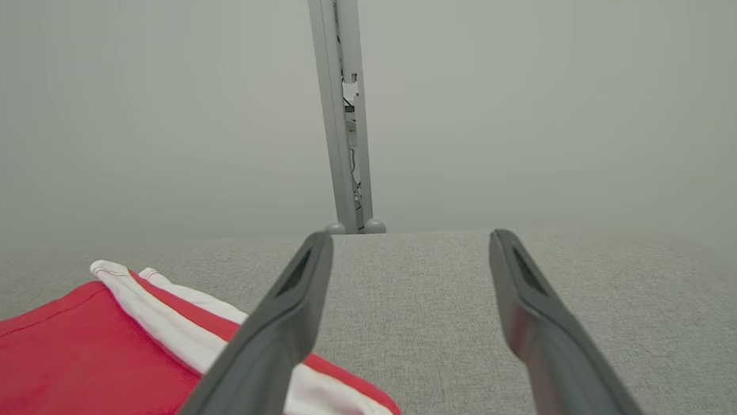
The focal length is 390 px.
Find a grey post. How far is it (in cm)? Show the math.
Location: (337, 57)
Endpoints: (317, 64), (362, 59)
Apparent size = √((362 - 317)² + (64 - 59)²) = 45 px
Physical size ≈ 7.1 cm
Depth = focal length · physical size / apparent size = 390 · 7.1 / 45 = 61.5 cm
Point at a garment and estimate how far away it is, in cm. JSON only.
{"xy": [74, 375], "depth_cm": 23.0}
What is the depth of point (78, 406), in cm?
20.6
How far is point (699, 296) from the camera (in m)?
0.31
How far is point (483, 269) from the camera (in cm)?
35.4
